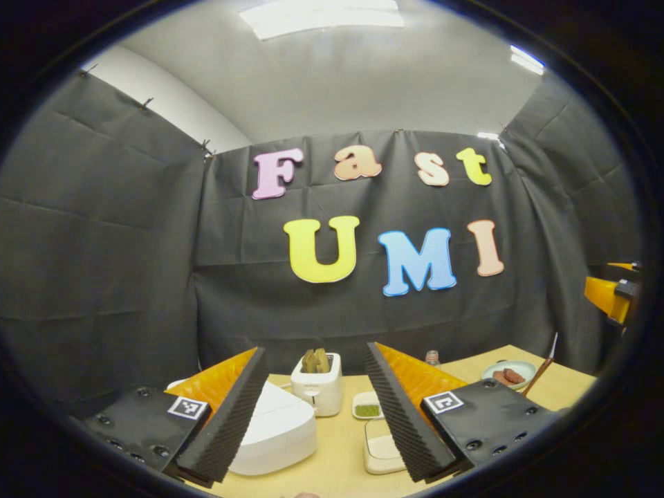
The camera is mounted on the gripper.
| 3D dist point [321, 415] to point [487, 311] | 825 mm |
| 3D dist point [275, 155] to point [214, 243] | 693 mm |
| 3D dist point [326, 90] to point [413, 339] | 2886 mm |
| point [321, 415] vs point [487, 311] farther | point [487, 311] |
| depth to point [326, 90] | 2009 mm |
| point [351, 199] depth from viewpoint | 1044 mm |
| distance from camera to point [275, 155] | 1205 mm |
